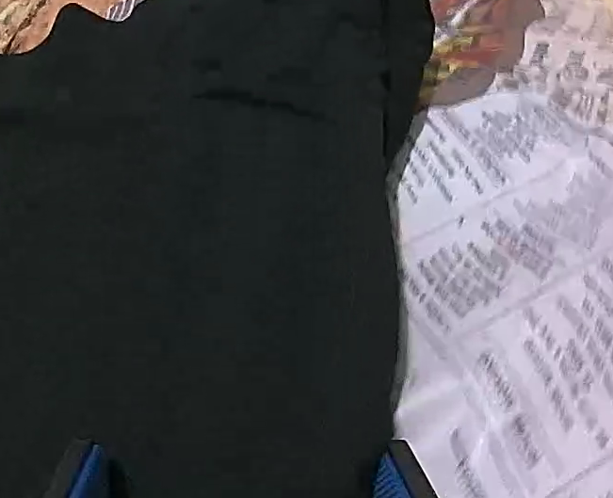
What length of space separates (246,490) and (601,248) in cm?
11.4

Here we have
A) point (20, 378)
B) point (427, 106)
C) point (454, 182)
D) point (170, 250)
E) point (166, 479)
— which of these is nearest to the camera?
point (166, 479)

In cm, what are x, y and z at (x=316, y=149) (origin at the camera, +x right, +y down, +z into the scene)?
(0.4, -3.2, 18.4)

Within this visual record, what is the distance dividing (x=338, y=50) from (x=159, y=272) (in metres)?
0.11

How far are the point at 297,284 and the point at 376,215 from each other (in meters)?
0.03

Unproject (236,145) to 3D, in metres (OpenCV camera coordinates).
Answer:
(-0.022, -0.034, 0.188)

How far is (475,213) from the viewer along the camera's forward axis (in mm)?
178

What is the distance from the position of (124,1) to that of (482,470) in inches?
16.19

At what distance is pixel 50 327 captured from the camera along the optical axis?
150mm

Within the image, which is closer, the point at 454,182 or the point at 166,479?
the point at 166,479

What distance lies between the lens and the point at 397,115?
201 millimetres

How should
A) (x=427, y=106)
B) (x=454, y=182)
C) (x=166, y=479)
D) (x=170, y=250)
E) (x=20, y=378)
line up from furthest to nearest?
1. (x=427, y=106)
2. (x=454, y=182)
3. (x=170, y=250)
4. (x=20, y=378)
5. (x=166, y=479)

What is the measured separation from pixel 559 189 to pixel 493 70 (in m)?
0.09

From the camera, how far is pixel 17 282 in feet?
0.53

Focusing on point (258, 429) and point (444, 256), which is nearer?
point (258, 429)

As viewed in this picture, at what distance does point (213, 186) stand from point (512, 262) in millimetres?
91

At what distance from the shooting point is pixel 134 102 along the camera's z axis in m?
0.21

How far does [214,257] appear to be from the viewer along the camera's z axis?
15.8cm

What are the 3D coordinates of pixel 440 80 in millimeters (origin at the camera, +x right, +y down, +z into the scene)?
(55, -69, 226)

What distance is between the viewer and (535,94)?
223 millimetres

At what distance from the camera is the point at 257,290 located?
0.488ft

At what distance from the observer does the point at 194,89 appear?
8.22 inches
